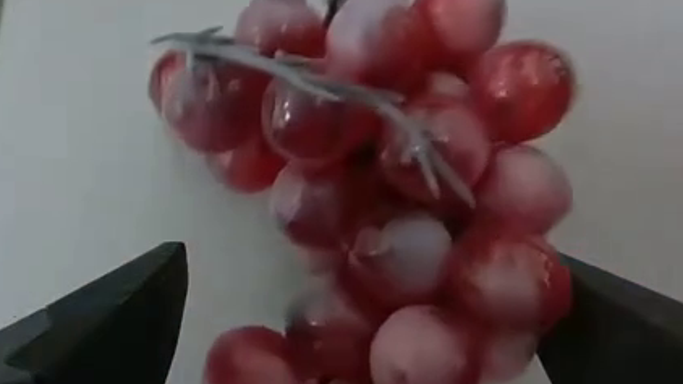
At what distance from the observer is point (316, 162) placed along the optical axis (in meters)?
0.093

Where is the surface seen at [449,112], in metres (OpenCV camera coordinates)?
(0.018, -0.013, 0.090)

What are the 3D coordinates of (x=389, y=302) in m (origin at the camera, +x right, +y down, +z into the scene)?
(0.008, 0.019, 0.093)

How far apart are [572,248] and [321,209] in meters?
0.079

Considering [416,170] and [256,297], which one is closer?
[416,170]

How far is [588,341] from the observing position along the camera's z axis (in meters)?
0.087

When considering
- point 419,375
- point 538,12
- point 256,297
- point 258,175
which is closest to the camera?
point 419,375

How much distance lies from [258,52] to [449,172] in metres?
0.040

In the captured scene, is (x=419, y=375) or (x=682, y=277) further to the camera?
(x=682, y=277)

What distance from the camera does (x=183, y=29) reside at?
0.141 metres

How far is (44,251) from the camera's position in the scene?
0.416 feet

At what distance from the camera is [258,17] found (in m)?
0.097

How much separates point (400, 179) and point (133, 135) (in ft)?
0.262

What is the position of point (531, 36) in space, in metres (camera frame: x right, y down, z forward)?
(0.053, -0.044, 0.150)

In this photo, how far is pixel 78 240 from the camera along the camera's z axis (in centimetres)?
12.8

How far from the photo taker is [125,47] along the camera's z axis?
0.453 ft

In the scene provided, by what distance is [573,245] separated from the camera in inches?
5.51

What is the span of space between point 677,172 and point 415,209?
0.095 metres

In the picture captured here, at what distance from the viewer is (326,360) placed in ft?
0.328

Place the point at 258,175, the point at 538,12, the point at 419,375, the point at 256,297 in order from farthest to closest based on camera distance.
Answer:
1. the point at 538,12
2. the point at 256,297
3. the point at 258,175
4. the point at 419,375

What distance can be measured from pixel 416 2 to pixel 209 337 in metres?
0.090

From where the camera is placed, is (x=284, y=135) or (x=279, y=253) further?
(x=279, y=253)

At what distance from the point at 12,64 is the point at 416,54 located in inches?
4.37
